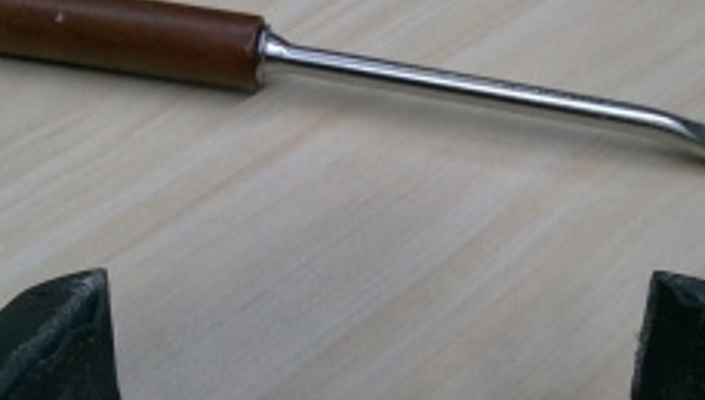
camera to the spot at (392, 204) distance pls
6.4 inches
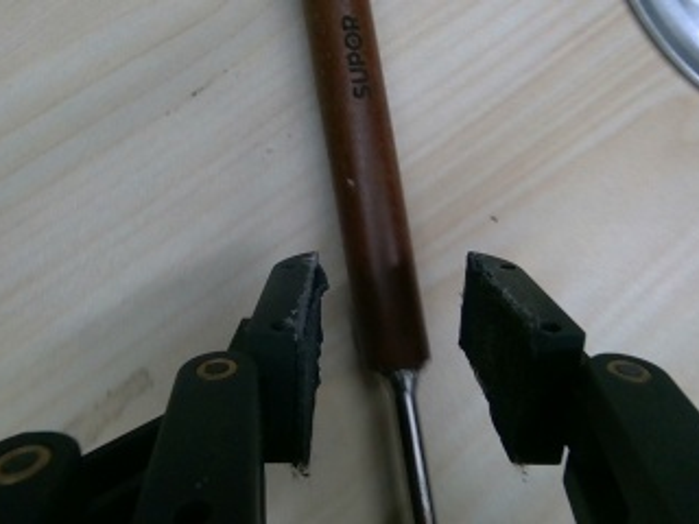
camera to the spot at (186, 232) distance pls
5.2 inches
